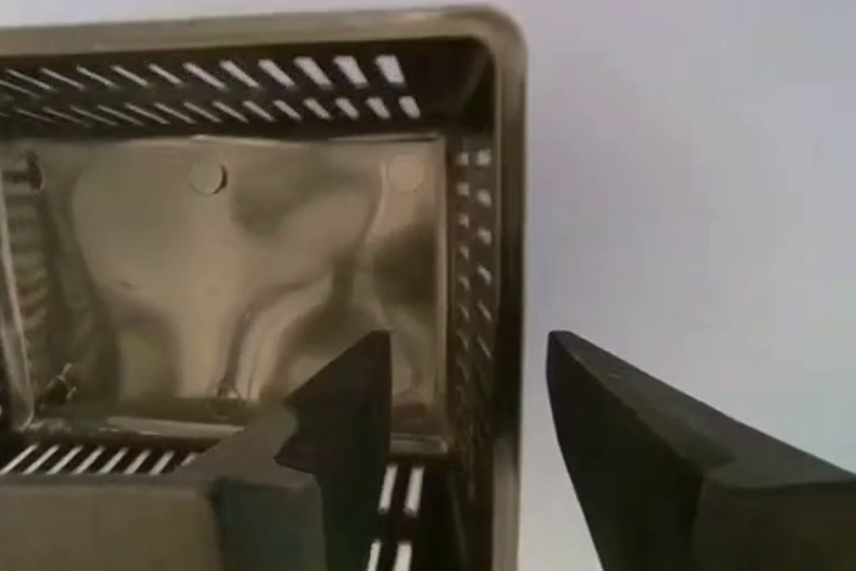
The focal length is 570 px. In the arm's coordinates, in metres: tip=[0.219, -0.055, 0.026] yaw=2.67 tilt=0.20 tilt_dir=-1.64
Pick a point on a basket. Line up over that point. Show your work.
Basket: at (173, 201)
Spot straight below the gripper: (468, 337)
Offset right in the image ~ -0.081 m
Offset up in the image ~ 0.028 m
Image right, in the arm's axes = (cos(yaw), sin(yaw)) = (cos(2.67), sin(2.67)) = (-0.891, 0.454)
Image up, in the arm's axes = (-sin(yaw), cos(yaw)) = (-0.454, -0.891)
Move = offset right * image right + offset up * image up = -0.081 * (-0.891, 0.454) + 0.028 * (-0.454, -0.891) = (0.059, -0.062) m
Target = tip + move = (0.219, -0.055) + (0.059, -0.062) = (0.278, -0.117) m
Length of the move = sqrt(0.059**2 + (-0.062)**2) = 0.086 m
Lined up before the move (within 0.02 m)? 0.086 >= 0.02, so no
